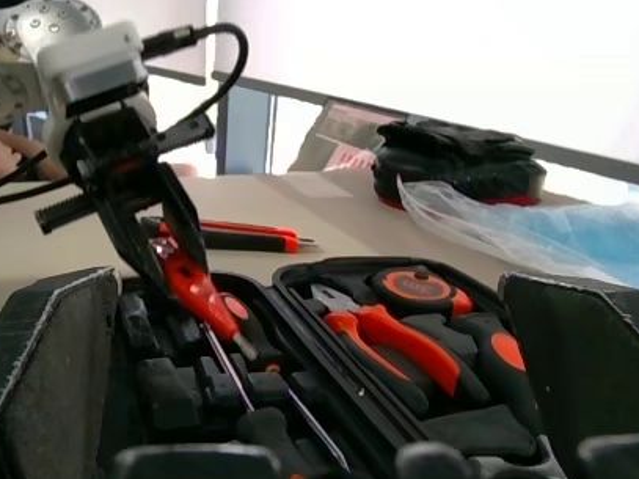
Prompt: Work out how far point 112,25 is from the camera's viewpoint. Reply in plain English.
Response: Looks like 0.292 meters.

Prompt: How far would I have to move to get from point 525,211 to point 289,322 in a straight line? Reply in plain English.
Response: Best guess: 0.345 meters.

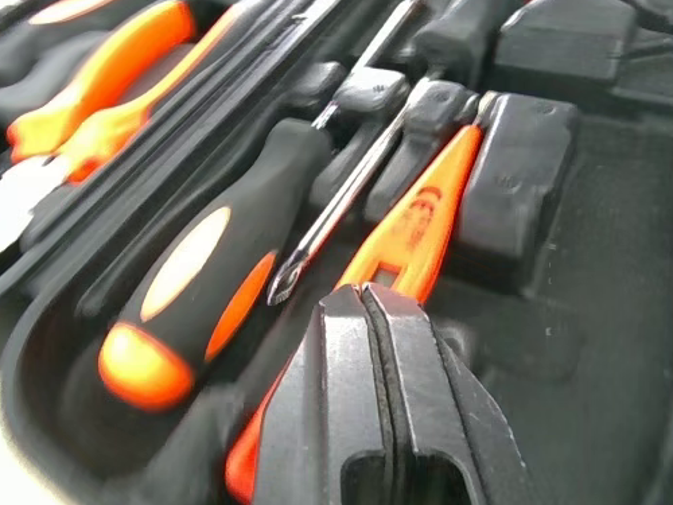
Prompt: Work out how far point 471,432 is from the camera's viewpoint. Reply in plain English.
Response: Looks like 0.062 meters.

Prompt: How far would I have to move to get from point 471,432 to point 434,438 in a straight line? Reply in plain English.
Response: Best guess: 0.005 meters.

